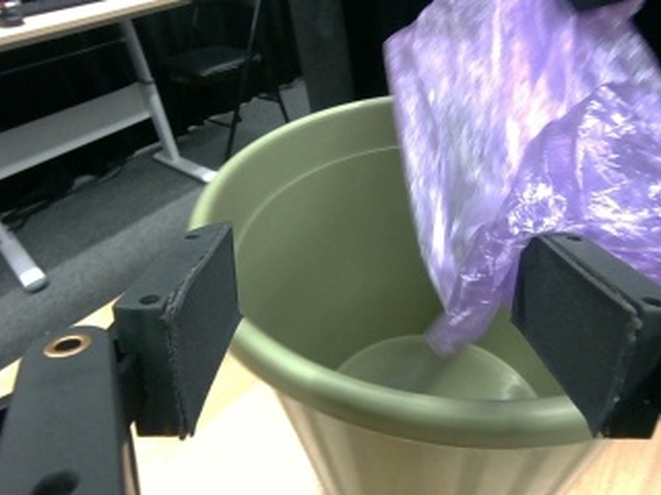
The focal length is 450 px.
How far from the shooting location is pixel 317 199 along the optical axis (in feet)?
0.900

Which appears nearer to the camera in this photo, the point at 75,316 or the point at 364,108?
the point at 364,108

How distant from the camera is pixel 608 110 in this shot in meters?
0.147

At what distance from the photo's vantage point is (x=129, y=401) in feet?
0.227

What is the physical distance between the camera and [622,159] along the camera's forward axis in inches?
5.29

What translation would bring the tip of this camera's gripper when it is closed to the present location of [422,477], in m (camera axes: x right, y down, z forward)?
(0.017, 0.065, 0.027)

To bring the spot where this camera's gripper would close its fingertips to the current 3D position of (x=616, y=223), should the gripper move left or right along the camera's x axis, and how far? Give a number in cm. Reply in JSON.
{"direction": "right", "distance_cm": 5.8}

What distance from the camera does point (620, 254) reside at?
0.108m

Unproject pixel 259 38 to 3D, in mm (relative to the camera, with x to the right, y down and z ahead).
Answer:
(-334, -986, 2109)

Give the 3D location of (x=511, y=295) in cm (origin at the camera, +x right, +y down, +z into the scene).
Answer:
(4.4, 1.2, 10.9)

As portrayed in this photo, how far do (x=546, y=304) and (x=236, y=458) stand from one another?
27.8 cm

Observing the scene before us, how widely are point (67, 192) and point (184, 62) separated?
0.771 m

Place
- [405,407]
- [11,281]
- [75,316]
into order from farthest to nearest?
[11,281], [75,316], [405,407]

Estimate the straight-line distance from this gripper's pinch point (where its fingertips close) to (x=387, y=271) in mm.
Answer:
206

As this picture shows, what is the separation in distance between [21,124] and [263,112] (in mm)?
1093

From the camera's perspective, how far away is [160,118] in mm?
1970

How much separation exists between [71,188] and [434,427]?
88.19 inches

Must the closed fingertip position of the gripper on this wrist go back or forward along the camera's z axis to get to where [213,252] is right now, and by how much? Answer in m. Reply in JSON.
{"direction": "back", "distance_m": 0.023}

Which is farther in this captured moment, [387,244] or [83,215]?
[83,215]

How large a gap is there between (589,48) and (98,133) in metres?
1.989

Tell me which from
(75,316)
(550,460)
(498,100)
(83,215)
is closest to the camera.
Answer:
(550,460)

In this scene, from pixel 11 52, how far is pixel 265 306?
194.3 centimetres

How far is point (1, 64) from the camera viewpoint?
163.1 cm

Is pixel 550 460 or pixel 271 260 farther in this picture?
pixel 271 260

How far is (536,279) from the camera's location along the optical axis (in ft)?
0.310

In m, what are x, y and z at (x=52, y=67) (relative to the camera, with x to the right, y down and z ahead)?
(-1.082, -0.705, 1.760)

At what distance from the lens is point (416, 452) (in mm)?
130
